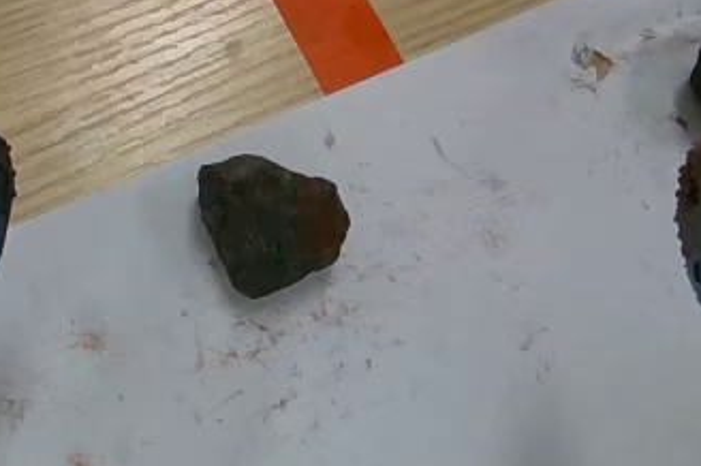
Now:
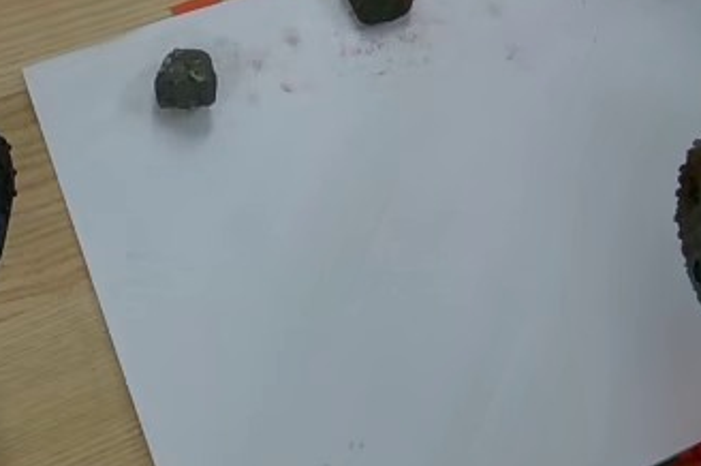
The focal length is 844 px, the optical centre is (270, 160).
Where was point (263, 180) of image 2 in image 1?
out of view
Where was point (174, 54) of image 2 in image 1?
out of view
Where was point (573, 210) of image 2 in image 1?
out of view
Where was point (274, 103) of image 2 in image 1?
out of view
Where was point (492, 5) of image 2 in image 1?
[486, 225]
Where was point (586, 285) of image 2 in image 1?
out of view
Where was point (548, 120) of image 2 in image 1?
out of view
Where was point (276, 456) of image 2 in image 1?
out of view
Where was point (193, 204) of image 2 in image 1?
out of view
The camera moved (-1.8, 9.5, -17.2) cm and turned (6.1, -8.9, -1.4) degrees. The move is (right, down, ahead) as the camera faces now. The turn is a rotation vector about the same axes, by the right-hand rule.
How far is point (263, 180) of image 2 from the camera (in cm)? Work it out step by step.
Match in image 1: out of view, so can't triangulate
Estimated depth ≈ 29.7 cm
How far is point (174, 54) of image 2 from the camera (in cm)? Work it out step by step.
Match in image 1: out of view, so can't triangulate
Estimated depth ≈ 30.0 cm
